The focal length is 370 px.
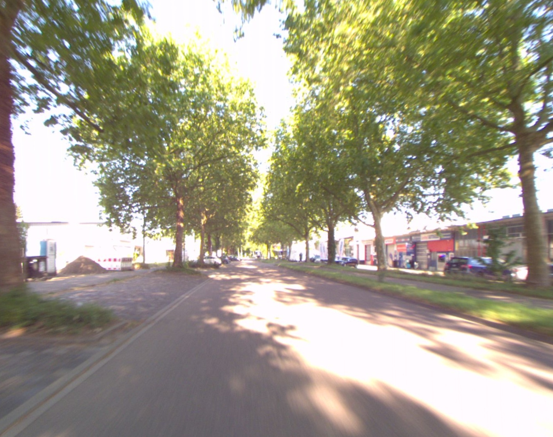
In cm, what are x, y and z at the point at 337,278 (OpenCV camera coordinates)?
(331, 351, 2140)

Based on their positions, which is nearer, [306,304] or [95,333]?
[95,333]

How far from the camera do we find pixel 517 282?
1404 cm

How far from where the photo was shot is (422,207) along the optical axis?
34.5 meters

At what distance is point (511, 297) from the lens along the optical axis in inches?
447

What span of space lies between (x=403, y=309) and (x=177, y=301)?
739 centimetres

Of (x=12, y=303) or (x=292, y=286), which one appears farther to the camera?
(x=292, y=286)

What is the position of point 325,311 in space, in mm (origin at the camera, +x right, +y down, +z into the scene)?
(1157, 2332, 9183)

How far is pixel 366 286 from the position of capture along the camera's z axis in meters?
16.2

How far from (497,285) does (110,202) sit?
21.3 metres

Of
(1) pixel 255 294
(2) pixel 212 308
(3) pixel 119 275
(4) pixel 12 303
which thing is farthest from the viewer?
(3) pixel 119 275

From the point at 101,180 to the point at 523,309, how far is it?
23.4 metres

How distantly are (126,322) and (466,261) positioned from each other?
19.5 meters

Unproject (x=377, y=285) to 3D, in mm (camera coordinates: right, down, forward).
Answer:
(4033, 2798, 15530)

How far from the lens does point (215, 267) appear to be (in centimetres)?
4181

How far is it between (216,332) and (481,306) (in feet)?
20.5

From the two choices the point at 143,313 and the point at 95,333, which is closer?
the point at 95,333

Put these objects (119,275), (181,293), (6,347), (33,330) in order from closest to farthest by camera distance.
1. (6,347)
2. (33,330)
3. (181,293)
4. (119,275)

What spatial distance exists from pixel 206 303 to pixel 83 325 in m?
5.95

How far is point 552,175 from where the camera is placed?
18.5 m

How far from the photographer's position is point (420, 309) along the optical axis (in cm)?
1022

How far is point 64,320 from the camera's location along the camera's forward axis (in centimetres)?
626

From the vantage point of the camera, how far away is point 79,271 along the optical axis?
23.1m
